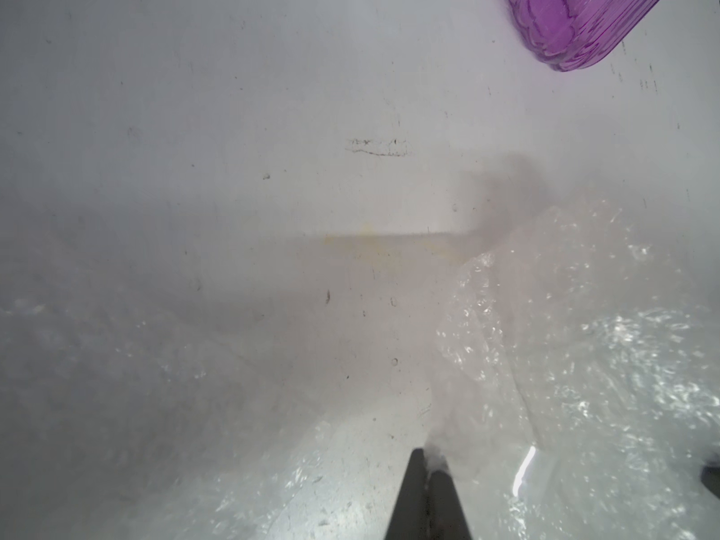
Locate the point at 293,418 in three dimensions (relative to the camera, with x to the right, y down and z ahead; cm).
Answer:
(-2.9, 6.3, 14.0)

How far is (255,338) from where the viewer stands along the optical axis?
0.140 m

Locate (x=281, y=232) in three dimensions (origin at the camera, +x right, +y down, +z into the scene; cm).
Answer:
(-3.6, -1.6, 15.0)

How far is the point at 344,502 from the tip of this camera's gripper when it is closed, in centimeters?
7.3

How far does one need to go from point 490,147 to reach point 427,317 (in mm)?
124

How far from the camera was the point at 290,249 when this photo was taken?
15.0cm

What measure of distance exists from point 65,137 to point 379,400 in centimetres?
16.4

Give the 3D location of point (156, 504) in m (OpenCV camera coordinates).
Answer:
(-0.075, 0.082, 0.121)

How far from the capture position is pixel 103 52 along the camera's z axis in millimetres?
138

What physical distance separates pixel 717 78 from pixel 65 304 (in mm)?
753

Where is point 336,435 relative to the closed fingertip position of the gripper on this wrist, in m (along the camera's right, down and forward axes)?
(-0.023, 0.022, 0.052)

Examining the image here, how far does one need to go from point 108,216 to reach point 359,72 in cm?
13.8

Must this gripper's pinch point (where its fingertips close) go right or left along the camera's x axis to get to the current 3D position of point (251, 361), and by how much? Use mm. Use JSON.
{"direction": "left", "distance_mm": 59}

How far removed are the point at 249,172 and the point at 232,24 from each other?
2.74 inches

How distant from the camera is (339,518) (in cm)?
14.1

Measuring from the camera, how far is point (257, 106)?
0.509 feet

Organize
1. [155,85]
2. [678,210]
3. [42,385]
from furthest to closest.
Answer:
[678,210] > [155,85] > [42,385]

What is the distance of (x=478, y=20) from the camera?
21.9cm

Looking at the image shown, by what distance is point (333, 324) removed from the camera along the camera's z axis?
152mm

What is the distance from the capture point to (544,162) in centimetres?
22.3

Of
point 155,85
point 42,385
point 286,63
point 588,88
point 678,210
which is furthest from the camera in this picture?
point 678,210

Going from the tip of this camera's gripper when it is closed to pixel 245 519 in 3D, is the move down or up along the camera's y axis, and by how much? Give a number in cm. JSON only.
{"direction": "down", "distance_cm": 4.4}

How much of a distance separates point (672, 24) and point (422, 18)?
1.377 feet

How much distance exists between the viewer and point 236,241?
14.3cm

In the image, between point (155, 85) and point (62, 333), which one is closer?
point (62, 333)

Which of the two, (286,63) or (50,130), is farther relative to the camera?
(286,63)

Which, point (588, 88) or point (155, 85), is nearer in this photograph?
point (155, 85)
